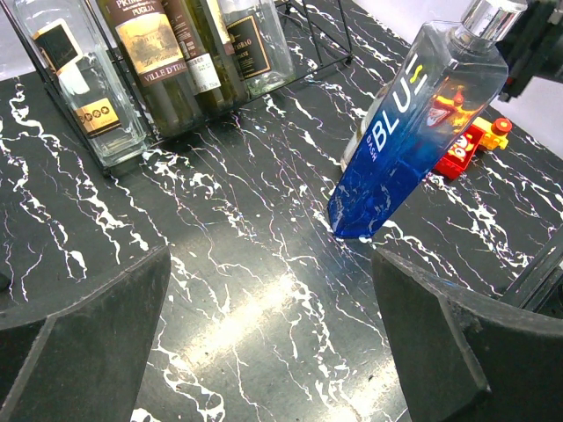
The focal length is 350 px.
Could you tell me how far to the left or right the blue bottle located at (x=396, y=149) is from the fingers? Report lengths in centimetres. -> 11.5 centimetres to the right.
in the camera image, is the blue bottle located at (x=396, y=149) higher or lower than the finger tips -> Higher.
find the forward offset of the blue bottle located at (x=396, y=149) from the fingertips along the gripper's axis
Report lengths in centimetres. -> 17.0 centimetres.
